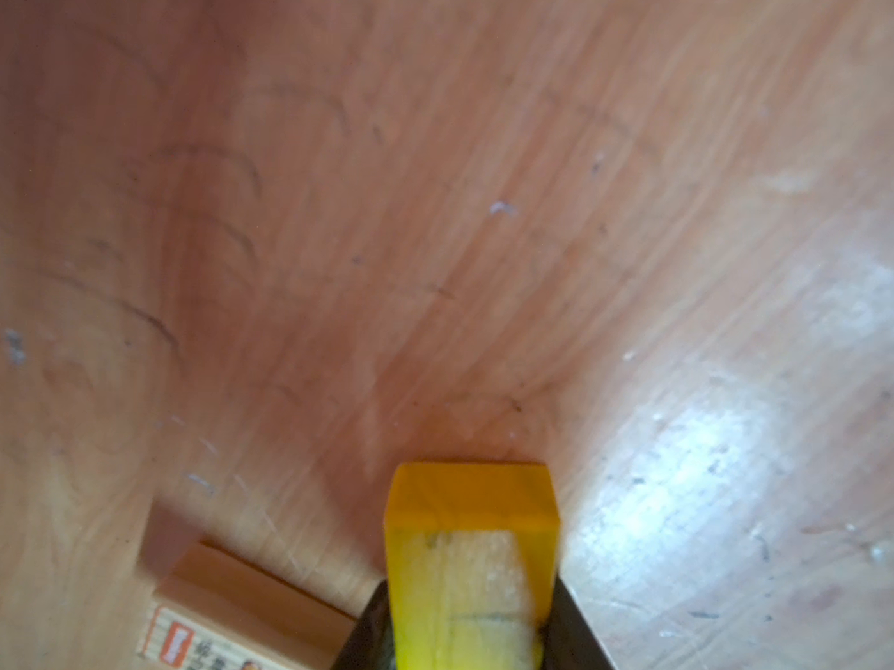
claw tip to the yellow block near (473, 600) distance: 2.1 cm.
